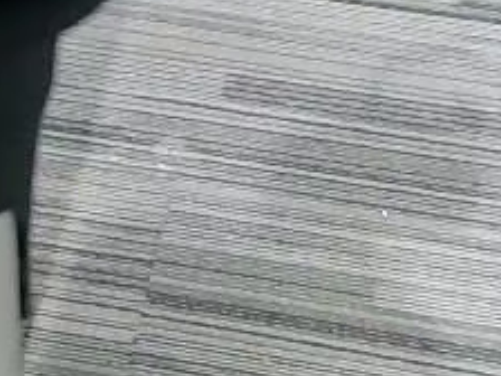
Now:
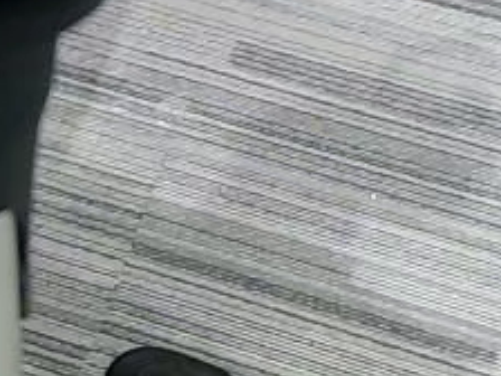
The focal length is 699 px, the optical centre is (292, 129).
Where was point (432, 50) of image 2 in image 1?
[423, 59]
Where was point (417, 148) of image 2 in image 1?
[422, 159]
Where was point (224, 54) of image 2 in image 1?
[216, 89]
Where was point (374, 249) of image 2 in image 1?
[393, 267]
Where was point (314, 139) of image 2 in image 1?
[317, 163]
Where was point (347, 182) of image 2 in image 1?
[357, 202]
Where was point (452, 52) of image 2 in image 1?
[444, 59]
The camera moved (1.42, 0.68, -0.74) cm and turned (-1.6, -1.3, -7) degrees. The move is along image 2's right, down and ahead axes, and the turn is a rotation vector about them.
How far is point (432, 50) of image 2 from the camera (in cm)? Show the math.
Match in image 1: (423, 59)
Lens distortion: small
Without the rotation = (423, 59) rotated by (1.6, 1.3, 7) degrees = (449, 57)
Shift in x = 449 - 432 = 17 px
Pixels from centre = 449 - 292 = 157 px
Depth = (focal length * move right - pixels from centre * move ahead) / shift = (699 * 1.42 - 157 * (-0.74)) / 17 = (992.58 - (-116.18)) / 17 = 1108.76 / 17 = 65.2 cm
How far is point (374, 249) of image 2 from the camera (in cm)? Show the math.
Match in image 1: (393, 267)
Lens distortion: small
Without the rotation = (393, 267) rotated by (1.6, 1.3, 7) degrees = (392, 259)
Shift in x = 392 - 374 = 18 px
Pixels from centre = 392 - 292 = 100 px
Depth = (focal length * move right - pixels from centre * move ahead) / shift = (699 * 1.42 - 100 * (-0.74)) / 18 = (992.58 - (-74)) / 18 = 1066.58 / 18 = 59.3 cm
